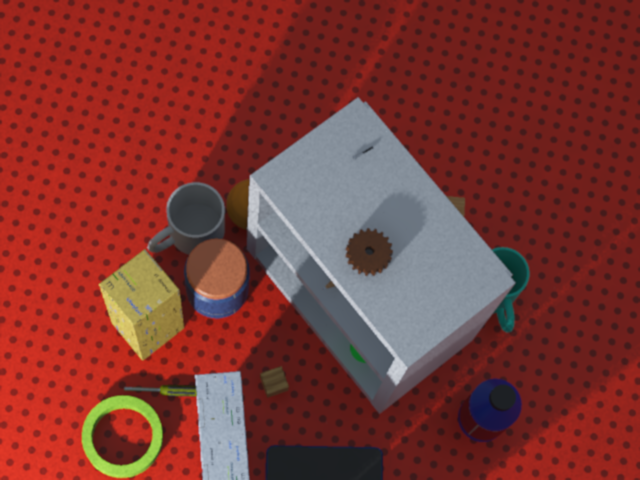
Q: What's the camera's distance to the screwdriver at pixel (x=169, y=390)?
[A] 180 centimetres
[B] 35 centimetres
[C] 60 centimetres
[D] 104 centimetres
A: [A]
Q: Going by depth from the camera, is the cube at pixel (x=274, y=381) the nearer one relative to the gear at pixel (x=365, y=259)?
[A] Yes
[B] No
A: [B]
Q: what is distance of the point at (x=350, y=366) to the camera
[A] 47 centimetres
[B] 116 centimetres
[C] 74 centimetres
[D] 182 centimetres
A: [D]
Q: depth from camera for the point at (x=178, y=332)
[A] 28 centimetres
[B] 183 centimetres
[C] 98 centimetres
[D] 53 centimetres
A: [B]
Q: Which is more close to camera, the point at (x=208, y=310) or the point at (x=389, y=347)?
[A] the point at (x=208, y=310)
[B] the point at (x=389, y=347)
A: [B]
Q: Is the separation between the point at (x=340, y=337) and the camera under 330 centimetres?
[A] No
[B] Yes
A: [B]
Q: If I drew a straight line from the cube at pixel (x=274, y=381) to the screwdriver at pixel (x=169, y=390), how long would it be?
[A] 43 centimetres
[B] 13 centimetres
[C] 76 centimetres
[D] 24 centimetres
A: [B]
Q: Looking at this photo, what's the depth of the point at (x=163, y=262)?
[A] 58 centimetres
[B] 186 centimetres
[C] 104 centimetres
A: [B]
